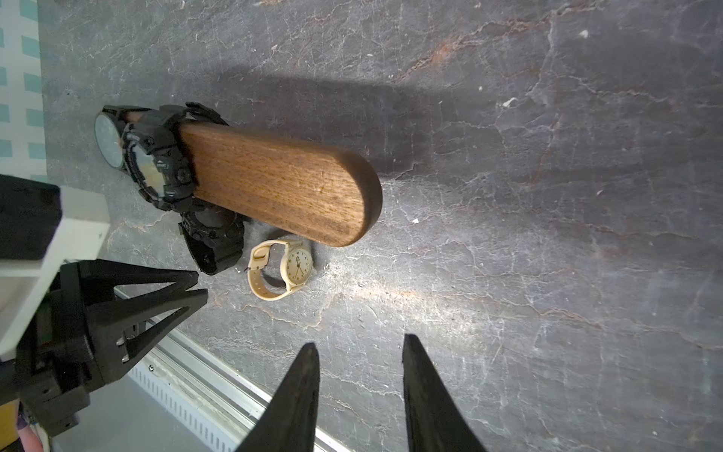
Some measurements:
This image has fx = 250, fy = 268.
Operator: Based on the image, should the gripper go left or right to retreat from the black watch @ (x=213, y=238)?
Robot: Right.
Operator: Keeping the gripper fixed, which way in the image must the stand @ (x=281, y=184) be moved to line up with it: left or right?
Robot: Right.
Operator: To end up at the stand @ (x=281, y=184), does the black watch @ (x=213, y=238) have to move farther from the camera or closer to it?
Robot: Closer.
